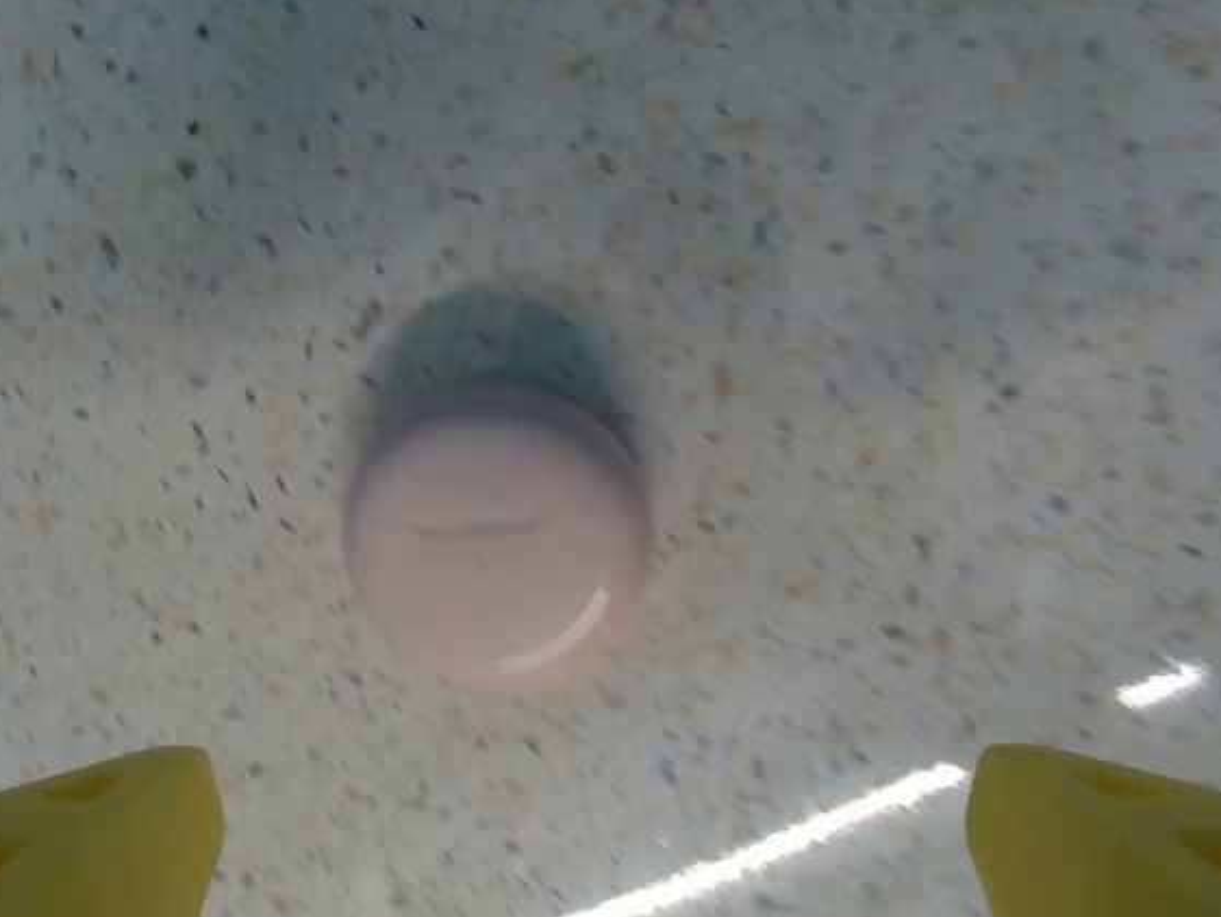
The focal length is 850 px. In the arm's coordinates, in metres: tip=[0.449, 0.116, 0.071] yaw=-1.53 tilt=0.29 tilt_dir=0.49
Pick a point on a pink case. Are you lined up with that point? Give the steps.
Pink case: pixel (498, 535)
Where the gripper would land: (623, 640)
Error right in the picture: about -0.017 m
Error up in the picture: about 0.019 m
Picture right, in the arm's axes = (cos(yaw), sin(yaw)) = (cos(-1.53), sin(-1.53)) = (0.041, -0.999)
Picture up, in the arm's axes = (-sin(yaw), cos(yaw)) = (0.999, 0.041)
Move = error right * picture right + error up * picture up = -0.017 * (0.041, -0.999) + 0.019 * (0.999, 0.041) = (0.018, 0.018) m
New position = tip + move = (0.449, 0.116) + (0.018, 0.018) = (0.467, 0.134) m
Length of the move = sqrt(0.018^2 + 0.018^2) = 0.025 m
Lined up (within 0.02 m)? 0.025 >= 0.02, so no
